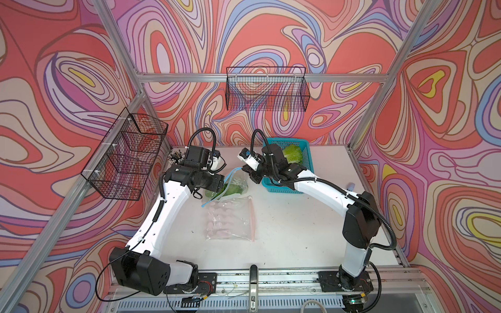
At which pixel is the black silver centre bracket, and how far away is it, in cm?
(253, 268), 73.2 cm
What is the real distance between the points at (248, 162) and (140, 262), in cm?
45.2
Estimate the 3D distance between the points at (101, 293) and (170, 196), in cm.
56.5
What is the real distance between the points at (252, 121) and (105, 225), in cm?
84.8
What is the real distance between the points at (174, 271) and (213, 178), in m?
0.304
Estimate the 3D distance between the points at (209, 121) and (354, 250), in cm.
93.6
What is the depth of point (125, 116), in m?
0.812
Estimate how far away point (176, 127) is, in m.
1.152
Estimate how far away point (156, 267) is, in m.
0.403
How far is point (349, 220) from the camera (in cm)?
48.0
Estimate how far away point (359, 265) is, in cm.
59.5
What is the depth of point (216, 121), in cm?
112.4
